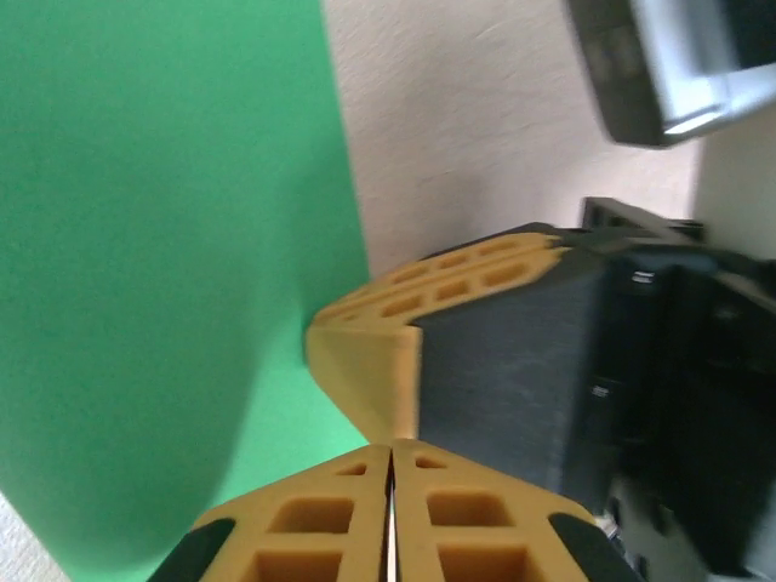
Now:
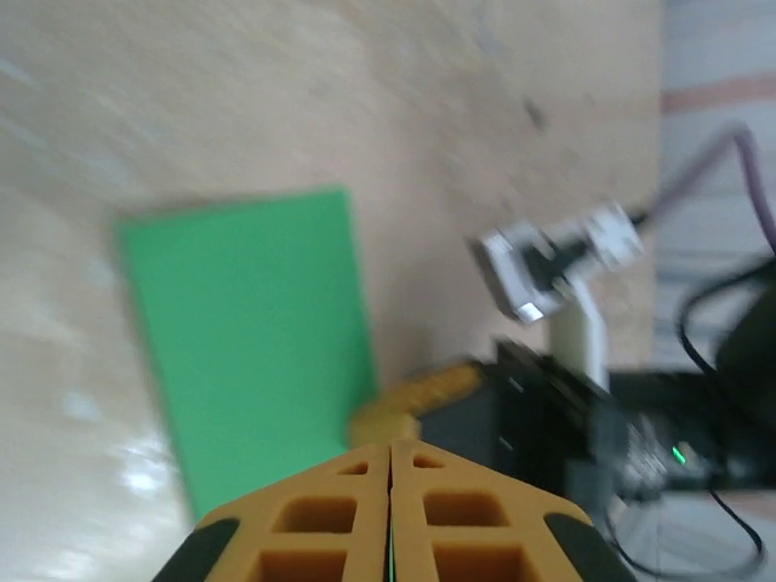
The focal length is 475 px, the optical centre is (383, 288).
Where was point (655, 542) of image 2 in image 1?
hidden
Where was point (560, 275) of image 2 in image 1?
moved
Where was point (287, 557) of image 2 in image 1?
on the gripper
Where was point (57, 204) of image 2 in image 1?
out of view
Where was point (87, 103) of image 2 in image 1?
out of view
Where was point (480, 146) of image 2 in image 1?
out of view
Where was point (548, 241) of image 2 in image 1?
moved
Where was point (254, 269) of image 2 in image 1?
out of view
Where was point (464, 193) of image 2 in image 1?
out of view
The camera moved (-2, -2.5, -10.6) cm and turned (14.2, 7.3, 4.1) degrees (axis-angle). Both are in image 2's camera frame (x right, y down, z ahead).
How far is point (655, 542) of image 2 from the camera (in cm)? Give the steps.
In image 1: hidden, so can't triangulate
Estimated depth ≈ 69.8 cm
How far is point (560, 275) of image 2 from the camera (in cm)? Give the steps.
In image 1: it moved, so can't triangulate
Estimated depth ≈ 19.2 cm
